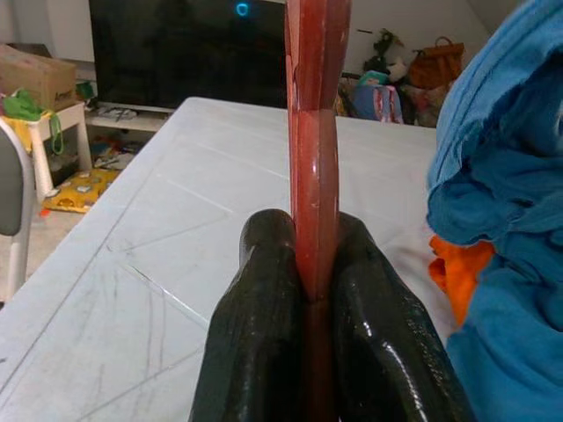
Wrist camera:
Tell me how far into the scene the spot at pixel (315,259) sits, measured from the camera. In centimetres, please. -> 7 centimetres.
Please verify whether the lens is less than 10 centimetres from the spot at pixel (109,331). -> No.
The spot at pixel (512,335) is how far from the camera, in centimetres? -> 16 centimetres.
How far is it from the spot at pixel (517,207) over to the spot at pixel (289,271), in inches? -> 7 inches.
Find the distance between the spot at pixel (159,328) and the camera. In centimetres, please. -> 20 centimetres.
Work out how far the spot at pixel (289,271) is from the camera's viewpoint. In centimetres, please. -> 7 centimetres.
